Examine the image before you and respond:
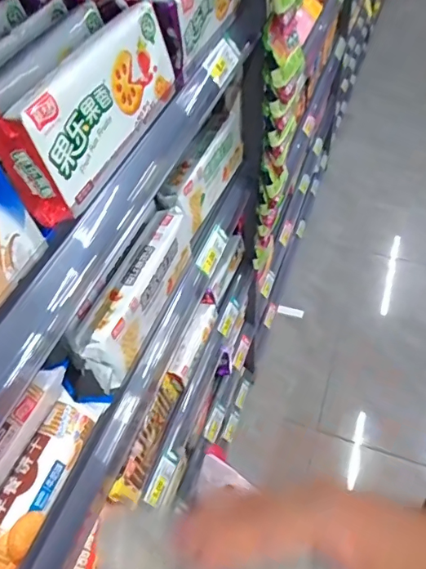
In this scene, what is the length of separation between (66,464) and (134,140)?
34.1 cm

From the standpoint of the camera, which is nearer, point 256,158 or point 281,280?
point 256,158

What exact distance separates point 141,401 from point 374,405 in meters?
0.942

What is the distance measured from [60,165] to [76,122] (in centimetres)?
4.0

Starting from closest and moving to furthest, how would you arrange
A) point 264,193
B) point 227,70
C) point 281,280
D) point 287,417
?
point 227,70 → point 264,193 → point 287,417 → point 281,280

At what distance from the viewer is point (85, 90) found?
38.7 cm

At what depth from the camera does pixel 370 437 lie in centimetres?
136.4

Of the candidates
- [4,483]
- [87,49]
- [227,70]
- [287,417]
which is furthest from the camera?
[287,417]

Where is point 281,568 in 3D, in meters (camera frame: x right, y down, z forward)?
(0.034, 0.140, 0.243)

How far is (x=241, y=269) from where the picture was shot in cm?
102.1

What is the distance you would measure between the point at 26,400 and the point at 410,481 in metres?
1.176

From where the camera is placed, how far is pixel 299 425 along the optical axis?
4.661ft

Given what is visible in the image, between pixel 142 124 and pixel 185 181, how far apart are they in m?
0.221

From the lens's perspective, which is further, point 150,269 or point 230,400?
point 230,400

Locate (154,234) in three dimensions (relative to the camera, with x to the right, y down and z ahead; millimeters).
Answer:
(-76, -66, 612)

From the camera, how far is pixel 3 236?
33.9 centimetres

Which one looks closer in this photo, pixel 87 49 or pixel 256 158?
pixel 87 49

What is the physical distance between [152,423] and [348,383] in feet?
2.869

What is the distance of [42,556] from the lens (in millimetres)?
630

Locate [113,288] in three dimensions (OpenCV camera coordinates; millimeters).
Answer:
(-119, 4, 566)

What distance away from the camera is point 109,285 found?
22.46 inches

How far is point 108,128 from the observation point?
0.419 m

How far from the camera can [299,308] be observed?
1.573 m
